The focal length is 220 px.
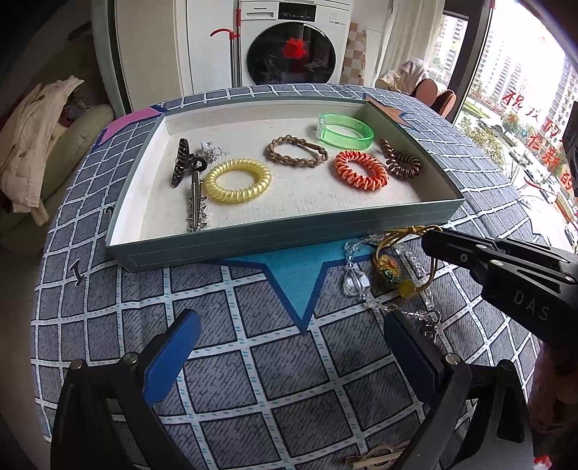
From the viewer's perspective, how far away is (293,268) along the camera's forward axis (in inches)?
5.86

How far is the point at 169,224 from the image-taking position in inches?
6.27

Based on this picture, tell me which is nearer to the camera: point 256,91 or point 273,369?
point 273,369

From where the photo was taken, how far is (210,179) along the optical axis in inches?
6.97

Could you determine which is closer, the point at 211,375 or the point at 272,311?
the point at 211,375

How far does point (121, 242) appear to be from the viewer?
0.126 metres

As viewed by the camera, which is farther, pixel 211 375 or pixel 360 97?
pixel 360 97

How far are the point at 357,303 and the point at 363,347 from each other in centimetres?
2.9

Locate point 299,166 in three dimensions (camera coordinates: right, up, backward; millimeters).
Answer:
(8, 77, -204)

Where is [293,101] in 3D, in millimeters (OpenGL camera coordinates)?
(2, 193, -250)

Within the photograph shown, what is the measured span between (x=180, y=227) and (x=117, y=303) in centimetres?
7.8

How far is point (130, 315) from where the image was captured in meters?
0.119

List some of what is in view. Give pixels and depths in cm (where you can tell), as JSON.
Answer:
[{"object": "orange coil tie", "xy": [360, 171]}, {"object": "shallow grey-green tray", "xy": [253, 246], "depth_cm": 14.2}, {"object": "clear crystal chain", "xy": [356, 280]}, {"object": "washing machine", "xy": [293, 43]}, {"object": "red-handled mop", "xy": [235, 47]}, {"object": "braided brown tie", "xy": [297, 151]}]

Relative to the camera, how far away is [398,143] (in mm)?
232

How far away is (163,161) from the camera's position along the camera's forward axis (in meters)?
0.206

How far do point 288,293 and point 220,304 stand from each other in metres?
0.044

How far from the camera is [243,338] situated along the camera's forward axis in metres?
0.122

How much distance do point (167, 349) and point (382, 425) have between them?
0.125 metres
